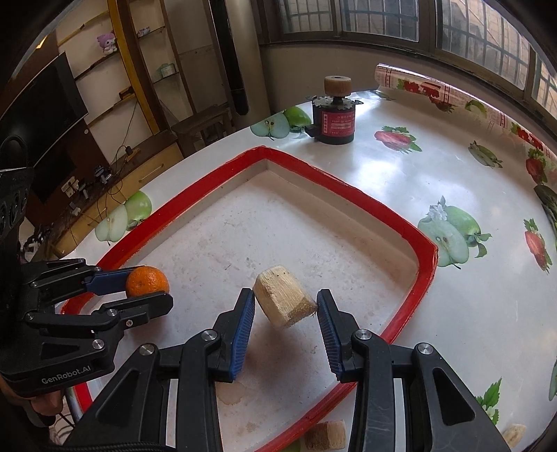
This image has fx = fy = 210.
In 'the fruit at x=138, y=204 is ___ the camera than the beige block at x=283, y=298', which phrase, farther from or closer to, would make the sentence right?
farther from
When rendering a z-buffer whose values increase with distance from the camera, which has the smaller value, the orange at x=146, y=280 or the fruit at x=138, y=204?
the orange
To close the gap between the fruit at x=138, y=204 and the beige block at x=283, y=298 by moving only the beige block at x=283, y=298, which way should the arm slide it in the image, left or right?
left
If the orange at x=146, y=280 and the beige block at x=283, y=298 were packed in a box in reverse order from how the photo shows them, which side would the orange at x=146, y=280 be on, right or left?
right
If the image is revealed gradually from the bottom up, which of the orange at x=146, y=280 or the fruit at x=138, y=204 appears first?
the orange
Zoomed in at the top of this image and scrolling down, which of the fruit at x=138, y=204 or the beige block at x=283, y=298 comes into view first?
the fruit
